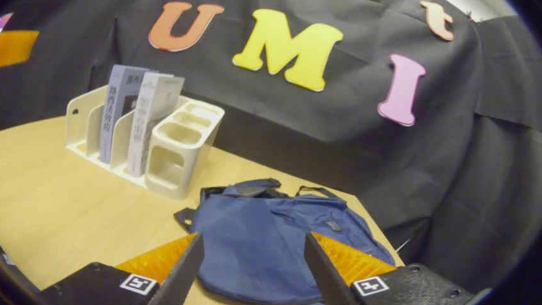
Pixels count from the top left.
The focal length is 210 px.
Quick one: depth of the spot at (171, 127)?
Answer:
around 39.6 cm
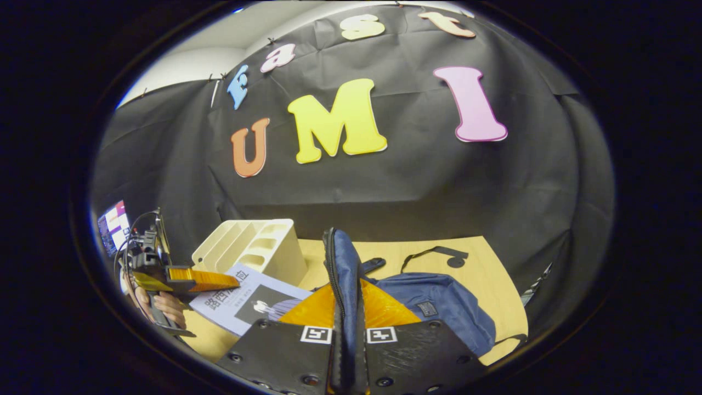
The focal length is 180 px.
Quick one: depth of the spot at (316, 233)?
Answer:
around 73.5 cm
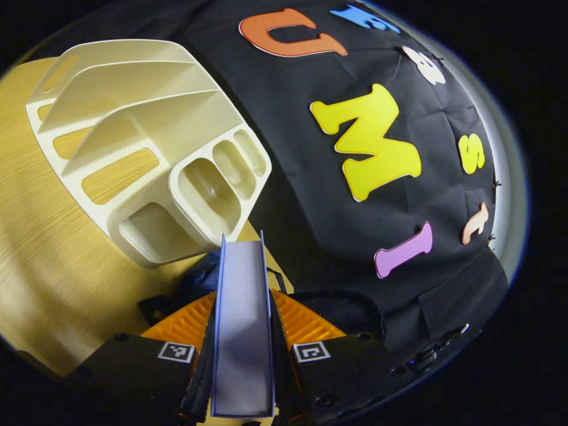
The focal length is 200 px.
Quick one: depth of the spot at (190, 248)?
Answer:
around 17.7 cm
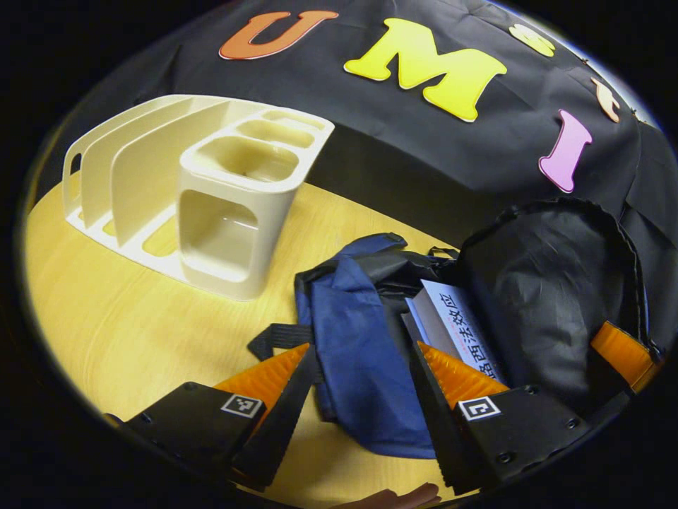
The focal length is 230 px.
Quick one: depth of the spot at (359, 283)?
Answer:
around 23.9 cm
